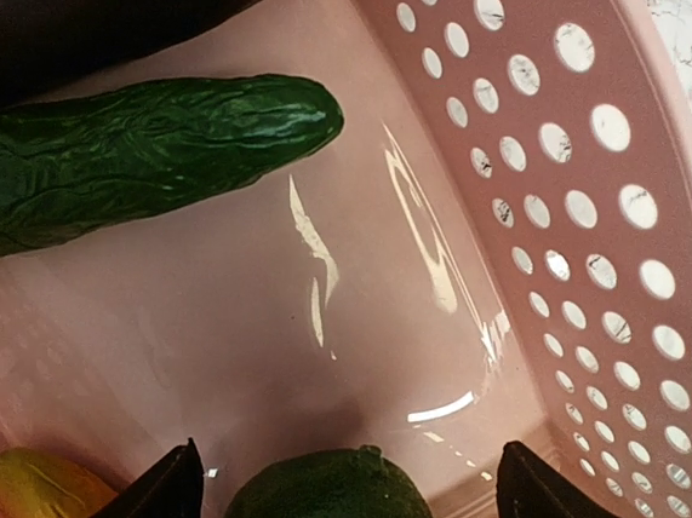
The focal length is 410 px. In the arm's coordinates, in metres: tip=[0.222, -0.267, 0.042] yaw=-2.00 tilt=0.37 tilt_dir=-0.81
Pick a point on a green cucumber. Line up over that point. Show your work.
Green cucumber: at (50, 173)
Going straight down, the gripper lands at: (348, 469)
Error right in the picture ≈ -0.066 m
Error up in the picture ≈ 0.074 m
Picture right, in the arm's axes = (cos(yaw), sin(yaw)) = (cos(-2.00), sin(-2.00)) = (-0.416, -0.909)
Picture up, in the arm's axes = (-sin(yaw), cos(yaw)) = (0.909, -0.416)
Move = error right · picture right + error up · picture up = -0.066 · (-0.416, -0.909) + 0.074 · (0.909, -0.416) = (0.095, 0.029) m
Goal = tip + move = (0.222, -0.267) + (0.095, 0.029) = (0.317, -0.238) m
Length of the move = √(0.095² + 0.029²) = 0.099 m
Already lined up (within 0.02 m)? 0.099 ≥ 0.02, so no
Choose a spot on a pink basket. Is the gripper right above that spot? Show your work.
Pink basket: at (486, 272)
Going straight down, the gripper lands at: (348, 469)
Error right in the picture ≈ 0.052 m
Error up in the picture ≈ 0.043 m
Picture right, in the arm's axes = (cos(yaw), sin(yaw)) = (cos(-2.00), sin(-2.00)) = (-0.416, -0.909)
Picture up, in the arm's axes = (-sin(yaw), cos(yaw)) = (0.909, -0.416)
Move = error right · picture right + error up · picture up = 0.052 · (-0.416, -0.909) + 0.043 · (0.909, -0.416) = (0.017, -0.065) m
Goal = tip + move = (0.222, -0.267) + (0.017, -0.065) = (0.239, -0.332) m
Length of the move = √(0.017² + (-0.065)²) = 0.067 m
Lined up (within 0.02 m)? 0.067 ≥ 0.02, so no
